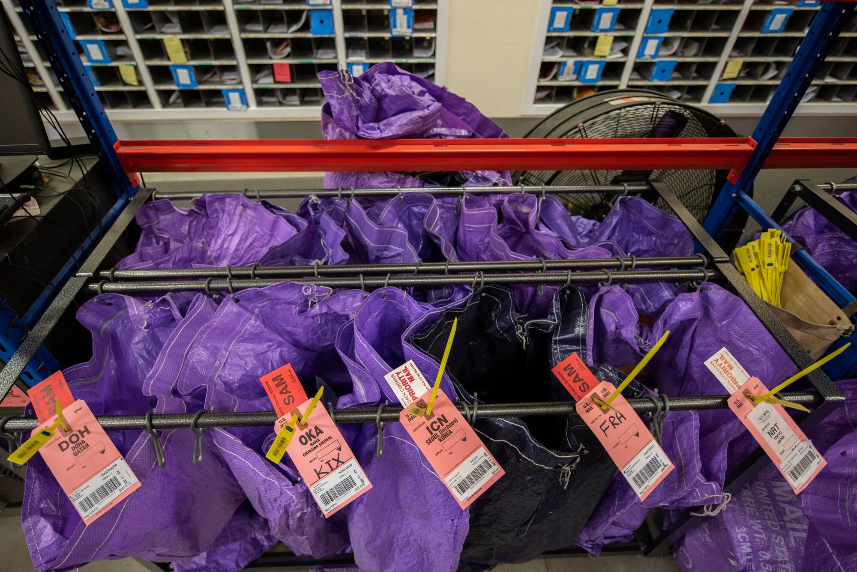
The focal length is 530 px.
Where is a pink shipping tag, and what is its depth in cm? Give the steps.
Position in the image: (87, 462)
Edges: (63, 382), (109, 507)
Size in the image = √((109 - 63)² + (507 - 382)²) = 133 px
Real size ≈ 19.5 cm
Depth = focal length × real size / size in the image = 530 × 19.5 / 133 = 77.7 cm
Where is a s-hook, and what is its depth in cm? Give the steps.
Position in the image: (198, 436)
Edges: (196, 464), (199, 409)
Size in the image = √((199 - 196)² + (464 - 409)²) = 55 px
Real size ≈ 8.6 cm
Depth = focal length × real size / size in the image = 530 × 8.6 / 55 = 82.9 cm
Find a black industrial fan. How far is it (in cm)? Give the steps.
Position in the image: (632, 125)
Edges: (529, 132), (726, 171)
Size in the image = √((726 - 529)² + (171 - 132)²) = 201 px
Real size ≈ 63.1 cm
Depth = focal length × real size / size in the image = 530 × 63.1 / 201 = 166.4 cm
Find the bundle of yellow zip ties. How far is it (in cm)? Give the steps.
Position in the image: (764, 264)
Edges: (763, 300), (769, 229)
Size in the image = √((769 - 763)² + (300 - 229)²) = 71 px
Real size ≈ 15.3 cm
Depth = focal length × real size / size in the image = 530 × 15.3 / 71 = 114.2 cm
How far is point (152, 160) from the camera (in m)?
1.266
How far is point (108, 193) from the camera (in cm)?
127.7
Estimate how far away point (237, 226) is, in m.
1.269
